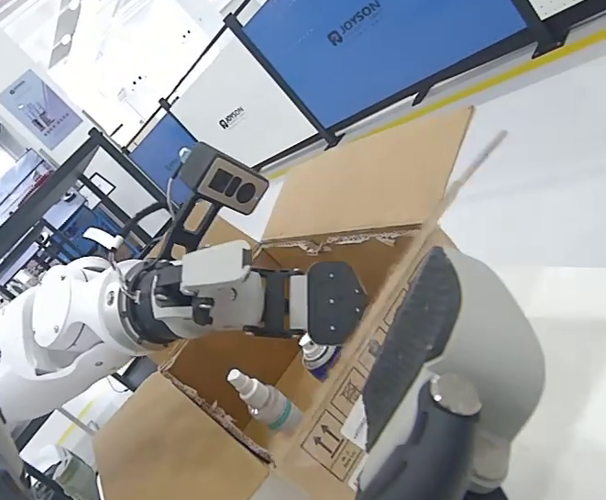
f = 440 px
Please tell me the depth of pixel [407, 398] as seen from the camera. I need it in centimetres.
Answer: Maybe 8.0 centimetres.
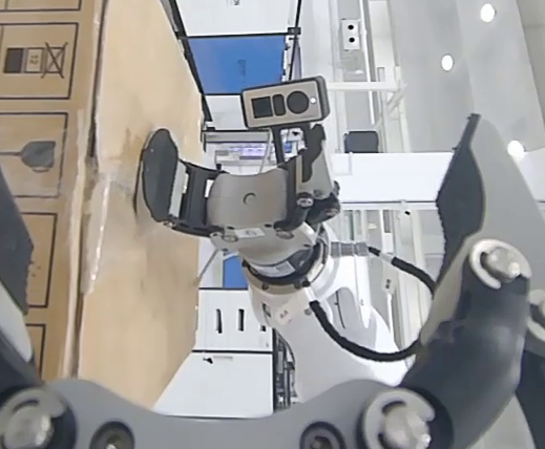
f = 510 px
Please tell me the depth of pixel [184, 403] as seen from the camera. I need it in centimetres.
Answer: Maybe 324.5 centimetres.
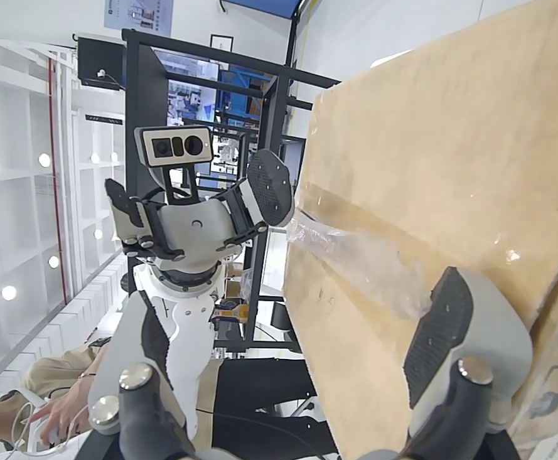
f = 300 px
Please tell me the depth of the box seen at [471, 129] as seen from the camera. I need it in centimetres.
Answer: Maybe 10.7 centimetres.
